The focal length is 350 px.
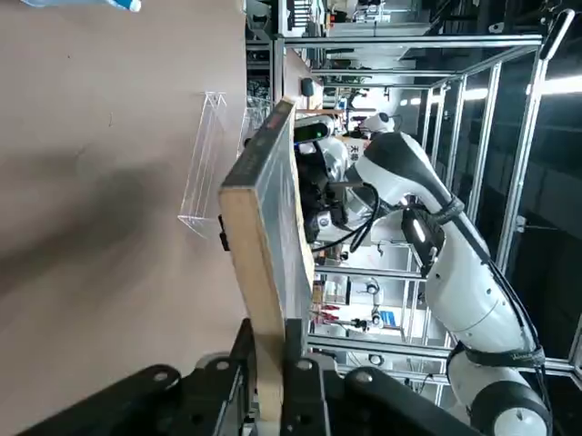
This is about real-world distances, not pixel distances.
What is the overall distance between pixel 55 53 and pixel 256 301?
445 millimetres

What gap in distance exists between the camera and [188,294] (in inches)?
31.72

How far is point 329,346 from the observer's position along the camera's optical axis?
1.310 metres

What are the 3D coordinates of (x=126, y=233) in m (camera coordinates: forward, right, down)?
(0.562, -0.265, 0.018)

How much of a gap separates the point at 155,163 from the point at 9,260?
1.004 feet

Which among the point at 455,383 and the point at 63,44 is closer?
the point at 63,44

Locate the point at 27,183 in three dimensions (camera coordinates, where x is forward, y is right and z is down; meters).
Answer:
(0.380, -0.287, -0.043)

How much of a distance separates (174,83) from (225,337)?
73.9 centimetres

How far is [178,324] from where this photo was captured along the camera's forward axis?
0.764 metres

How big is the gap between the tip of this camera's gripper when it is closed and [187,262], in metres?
0.673

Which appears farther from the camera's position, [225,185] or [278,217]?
[278,217]

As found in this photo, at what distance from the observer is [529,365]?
1.689 feet

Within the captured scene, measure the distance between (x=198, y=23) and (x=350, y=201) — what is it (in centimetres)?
56.4

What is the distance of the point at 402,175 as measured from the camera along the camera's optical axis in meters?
0.498

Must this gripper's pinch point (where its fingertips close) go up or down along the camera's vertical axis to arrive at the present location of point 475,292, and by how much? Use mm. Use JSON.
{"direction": "down", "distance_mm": 50}

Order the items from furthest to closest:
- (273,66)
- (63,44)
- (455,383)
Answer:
(273,66)
(455,383)
(63,44)

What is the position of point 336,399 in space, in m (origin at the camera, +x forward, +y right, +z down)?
(0.101, 0.013, 0.051)

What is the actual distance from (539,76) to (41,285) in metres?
1.888

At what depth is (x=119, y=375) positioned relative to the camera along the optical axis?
56.7cm

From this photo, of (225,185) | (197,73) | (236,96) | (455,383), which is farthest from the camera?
(236,96)

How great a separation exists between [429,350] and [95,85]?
1308mm

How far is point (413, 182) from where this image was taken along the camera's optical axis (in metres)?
0.502

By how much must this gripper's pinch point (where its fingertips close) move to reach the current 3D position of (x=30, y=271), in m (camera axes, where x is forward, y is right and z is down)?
(0.234, -0.284, 0.003)

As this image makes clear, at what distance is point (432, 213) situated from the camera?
1.707 ft

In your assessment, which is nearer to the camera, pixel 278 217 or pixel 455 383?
pixel 278 217

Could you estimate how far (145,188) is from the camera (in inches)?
23.82

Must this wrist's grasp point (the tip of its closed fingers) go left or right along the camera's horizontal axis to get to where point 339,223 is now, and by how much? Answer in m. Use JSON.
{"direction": "right", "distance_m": 0.073}
